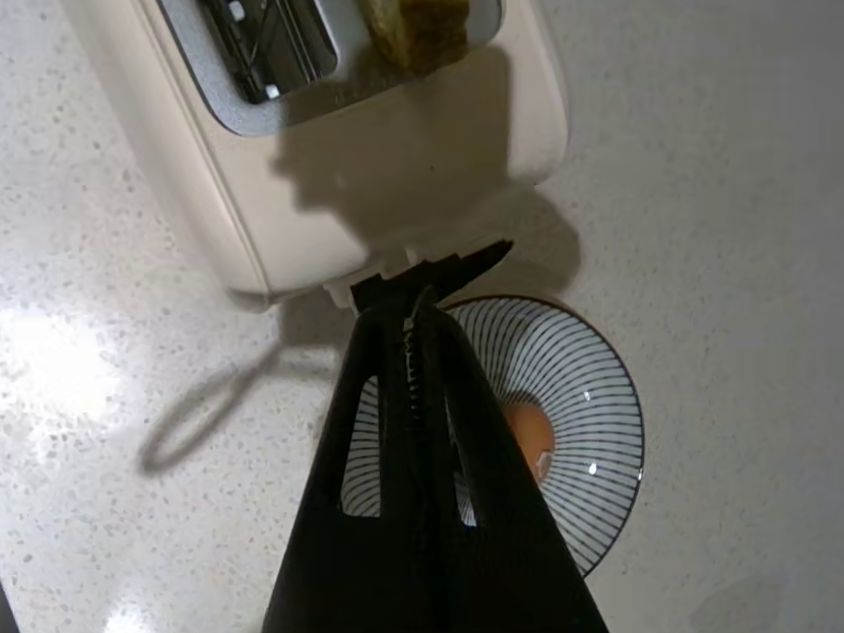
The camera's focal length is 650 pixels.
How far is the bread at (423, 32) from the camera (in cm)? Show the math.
Physical span ~ 2.6 cm
Edges: (371, 32), (465, 32)
Apparent span = 465 - 371 = 94 px
Distance from the camera = focal length * physical span / apparent span = 650 * 2.6 / 94 = 18.0 cm
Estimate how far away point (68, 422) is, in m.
0.33
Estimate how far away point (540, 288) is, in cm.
38.6
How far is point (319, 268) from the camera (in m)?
0.20
